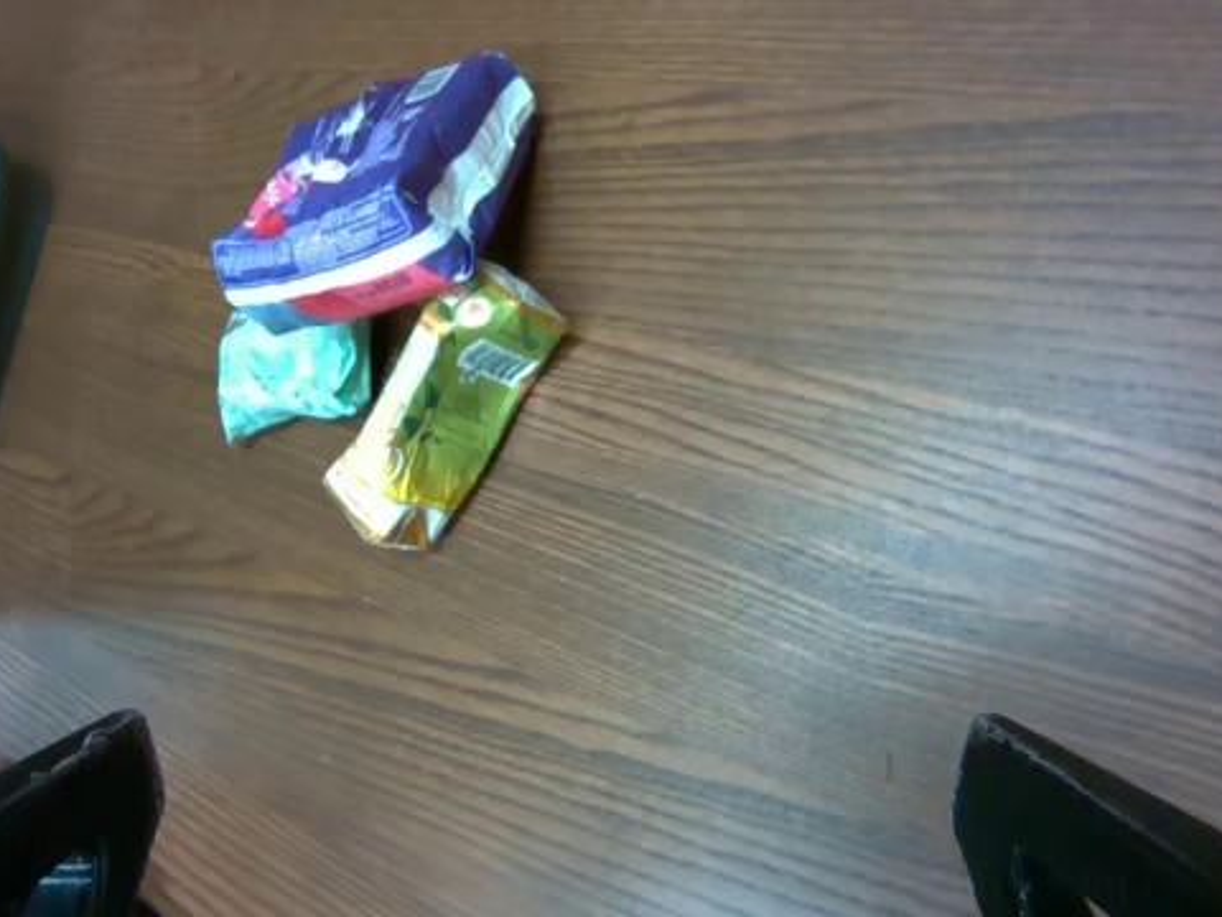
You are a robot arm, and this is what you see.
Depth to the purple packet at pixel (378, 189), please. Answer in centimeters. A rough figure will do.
33

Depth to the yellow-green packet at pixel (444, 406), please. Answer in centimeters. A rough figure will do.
37

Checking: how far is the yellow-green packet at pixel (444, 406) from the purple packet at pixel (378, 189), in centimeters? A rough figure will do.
10

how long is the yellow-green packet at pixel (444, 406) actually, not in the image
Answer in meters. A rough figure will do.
0.13

